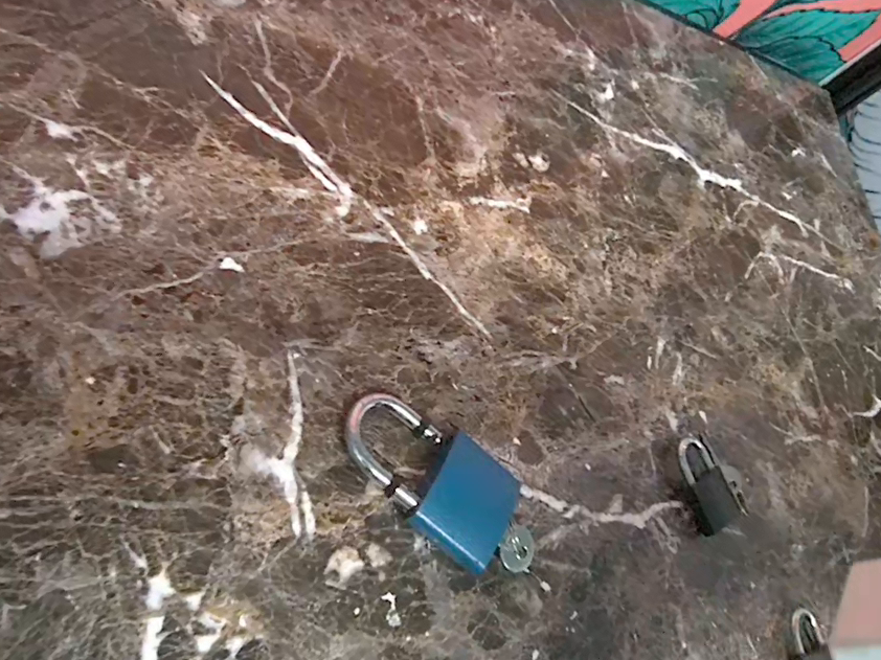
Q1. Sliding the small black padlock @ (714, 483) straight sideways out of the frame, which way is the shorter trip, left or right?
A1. Right.

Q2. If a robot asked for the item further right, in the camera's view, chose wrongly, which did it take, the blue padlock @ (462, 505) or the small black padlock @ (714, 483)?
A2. The blue padlock.

